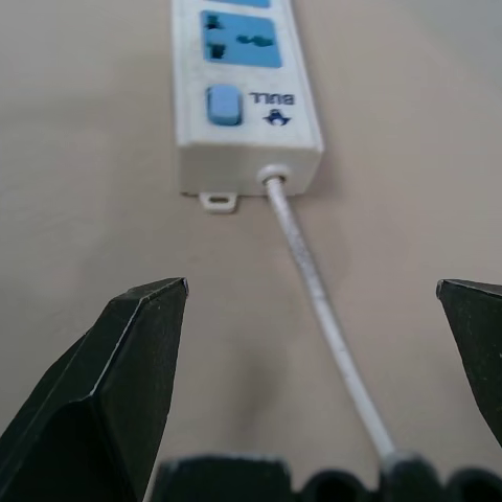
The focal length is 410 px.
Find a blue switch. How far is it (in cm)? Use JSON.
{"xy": [225, 98], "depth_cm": 16.0}
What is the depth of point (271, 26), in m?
0.20
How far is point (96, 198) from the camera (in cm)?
16.5
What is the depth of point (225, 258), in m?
0.17
